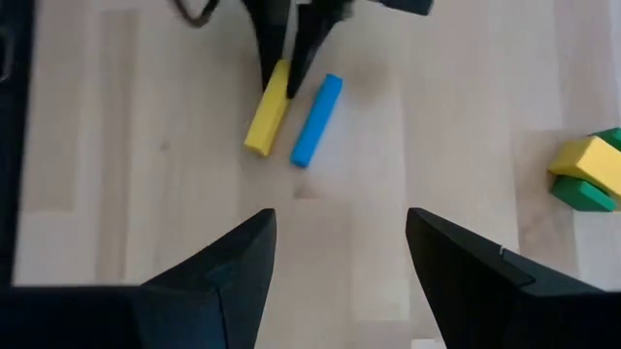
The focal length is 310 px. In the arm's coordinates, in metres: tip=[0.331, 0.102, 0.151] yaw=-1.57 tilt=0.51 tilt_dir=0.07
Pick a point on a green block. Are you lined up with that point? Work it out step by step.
Green block: at (574, 190)
Going straight down, the gripper lands at: (328, 226)
Gap right in the image ≈ 0.192 m
Gap up in the image ≈ 0.027 m
Image right, in the arm's axes = (cos(yaw), sin(yaw)) = (cos(-1.57), sin(-1.57)) = (0.001, -1.000)
Image up, in the arm's axes = (-sin(yaw), cos(yaw)) = (1.000, 0.001)
Move = gap right · image right + gap up · image up = 0.192 · (0.001, -1.000) + 0.027 · (1.000, 0.001) = (0.027, -0.192) m
Goal = tip + move = (0.331, 0.102) + (0.027, -0.192) = (0.358, -0.090) m
Length of the move = √(0.027² + (-0.192)²) = 0.194 m
Lined up (within 0.02 m)? 0.194 ≥ 0.02, so no
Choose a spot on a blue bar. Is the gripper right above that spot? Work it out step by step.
Blue bar: at (331, 88)
Going straight down, the gripper lands at: (328, 226)
Gap right in the image ≈ 0.003 m
Gap up in the image ≈ 0.108 m
Image right, in the arm's axes = (cos(yaw), sin(yaw)) = (cos(-1.57), sin(-1.57)) = (0.001, -1.000)
Image up, in the arm's axes = (-sin(yaw), cos(yaw)) = (1.000, 0.001)
Move = gap right · image right + gap up · image up = 0.003 · (0.001, -1.000) + 0.108 · (1.000, 0.001) = (0.108, -0.003) m
Goal = tip + move = (0.331, 0.102) + (0.108, -0.003) = (0.439, 0.099) m
Length of the move = √(0.108² + (-0.003)²) = 0.108 m
Lined up (within 0.02 m)? 0.108 ≥ 0.02, so no
